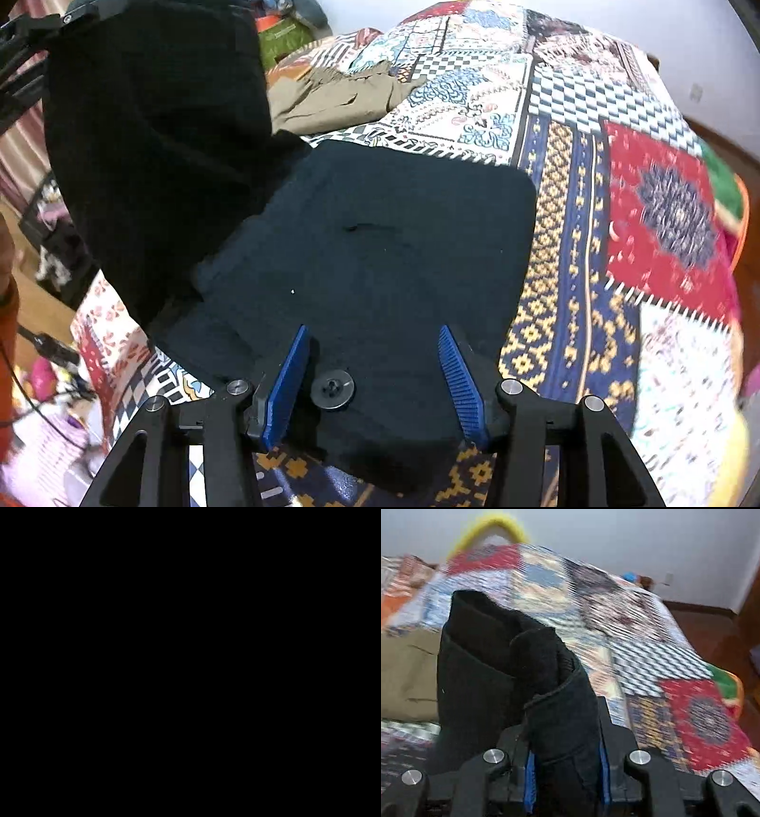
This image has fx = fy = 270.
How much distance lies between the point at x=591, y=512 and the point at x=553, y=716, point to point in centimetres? approx. 166 cm
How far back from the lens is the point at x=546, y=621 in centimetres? approx. 64 cm
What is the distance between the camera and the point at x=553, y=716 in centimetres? approx. 9 cm
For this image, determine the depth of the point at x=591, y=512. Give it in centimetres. approx. 146 cm
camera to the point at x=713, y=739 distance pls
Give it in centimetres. approx. 45 cm
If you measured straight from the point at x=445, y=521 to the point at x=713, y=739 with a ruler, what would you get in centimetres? approx. 161 cm
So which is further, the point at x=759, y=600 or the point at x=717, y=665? the point at x=759, y=600
